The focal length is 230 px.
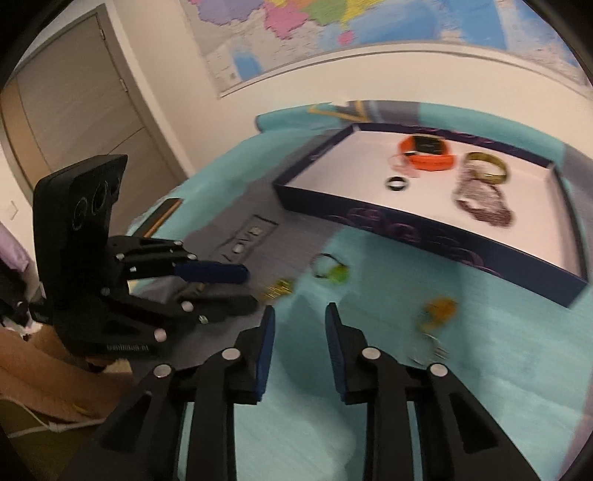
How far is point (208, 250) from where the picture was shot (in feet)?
0.770

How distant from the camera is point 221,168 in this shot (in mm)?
414

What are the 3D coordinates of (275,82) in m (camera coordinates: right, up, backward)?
(-0.056, 0.421, -0.431)

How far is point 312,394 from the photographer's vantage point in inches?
4.41

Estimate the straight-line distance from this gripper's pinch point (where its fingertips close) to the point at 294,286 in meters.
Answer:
0.043

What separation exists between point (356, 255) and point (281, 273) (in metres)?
0.061

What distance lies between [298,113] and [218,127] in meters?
0.464

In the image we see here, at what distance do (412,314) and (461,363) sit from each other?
45 mm

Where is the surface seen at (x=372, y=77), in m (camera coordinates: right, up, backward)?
(0.131, 0.315, -0.292)

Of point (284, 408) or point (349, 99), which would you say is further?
point (349, 99)

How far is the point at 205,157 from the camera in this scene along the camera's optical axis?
39.71 inches

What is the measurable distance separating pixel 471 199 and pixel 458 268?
0.082 meters

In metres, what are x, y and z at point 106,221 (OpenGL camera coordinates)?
(-0.142, 0.025, -0.122)

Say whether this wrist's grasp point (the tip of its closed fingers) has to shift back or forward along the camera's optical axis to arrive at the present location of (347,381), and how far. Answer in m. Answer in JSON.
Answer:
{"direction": "back", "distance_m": 0.062}

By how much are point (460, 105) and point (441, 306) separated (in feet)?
1.087

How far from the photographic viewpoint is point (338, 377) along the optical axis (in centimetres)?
7.6

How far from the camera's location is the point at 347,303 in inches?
5.72

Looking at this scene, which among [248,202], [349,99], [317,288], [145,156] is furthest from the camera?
[145,156]

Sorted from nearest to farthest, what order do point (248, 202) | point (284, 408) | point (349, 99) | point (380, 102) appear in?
point (284, 408) → point (248, 202) → point (380, 102) → point (349, 99)

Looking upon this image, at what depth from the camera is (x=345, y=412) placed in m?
0.099

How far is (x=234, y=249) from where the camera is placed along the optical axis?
222mm

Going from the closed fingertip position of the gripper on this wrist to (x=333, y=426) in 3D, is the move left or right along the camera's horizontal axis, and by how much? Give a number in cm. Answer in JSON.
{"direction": "right", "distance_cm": 1.8}

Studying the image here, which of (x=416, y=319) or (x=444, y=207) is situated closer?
(x=416, y=319)

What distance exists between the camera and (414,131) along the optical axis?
240 mm

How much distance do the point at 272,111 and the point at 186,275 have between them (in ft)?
1.690

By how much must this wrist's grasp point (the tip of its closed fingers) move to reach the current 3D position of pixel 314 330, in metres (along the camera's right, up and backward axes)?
(0.009, -0.012, -0.011)

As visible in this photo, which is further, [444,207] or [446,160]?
[446,160]
